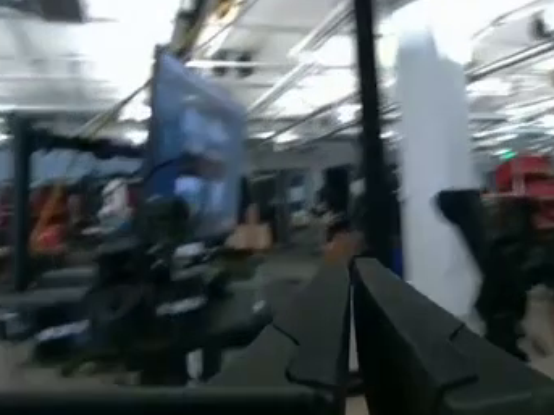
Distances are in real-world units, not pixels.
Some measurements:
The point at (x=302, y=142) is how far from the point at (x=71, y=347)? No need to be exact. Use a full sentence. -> The point at (x=71, y=347) and the point at (x=302, y=142) sit about 464 cm from each other.
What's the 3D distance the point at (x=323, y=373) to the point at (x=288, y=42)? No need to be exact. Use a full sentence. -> The segment joining the point at (x=323, y=373) and the point at (x=288, y=42) has a length of 498 cm.
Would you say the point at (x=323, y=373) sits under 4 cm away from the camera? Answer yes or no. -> no
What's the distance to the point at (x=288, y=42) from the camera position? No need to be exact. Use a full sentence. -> In camera coordinates, the point at (x=288, y=42) has a depth of 480 cm.
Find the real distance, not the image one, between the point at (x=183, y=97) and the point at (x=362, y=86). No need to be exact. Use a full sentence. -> The direct distance between the point at (x=183, y=97) and the point at (x=362, y=86) works out to 49 cm.
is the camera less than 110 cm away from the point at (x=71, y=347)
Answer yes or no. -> yes
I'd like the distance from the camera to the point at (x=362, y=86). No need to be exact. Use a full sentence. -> The camera sees the point at (x=362, y=86) at a depth of 83 cm.
